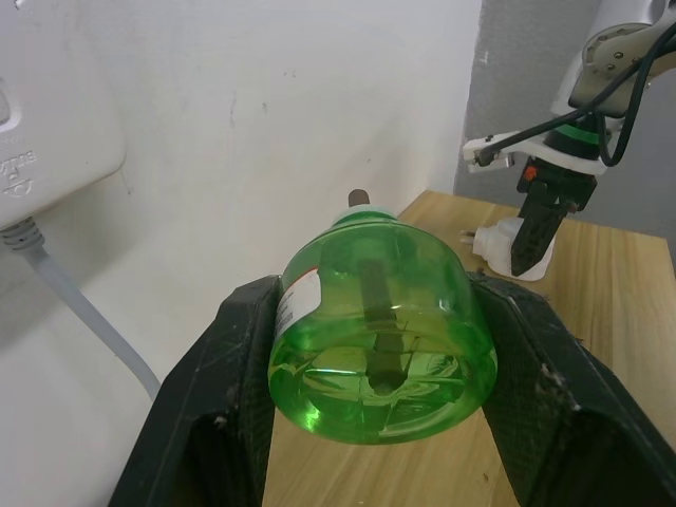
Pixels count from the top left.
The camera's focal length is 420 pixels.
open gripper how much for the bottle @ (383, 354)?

3.9 centimetres.

